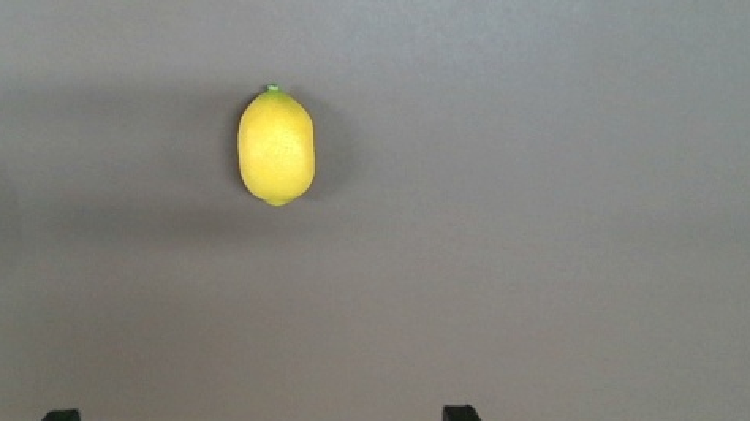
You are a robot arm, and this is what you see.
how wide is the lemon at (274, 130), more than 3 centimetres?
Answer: yes
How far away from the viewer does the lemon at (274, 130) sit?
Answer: 45.7 centimetres
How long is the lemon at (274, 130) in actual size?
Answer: 9.3 centimetres
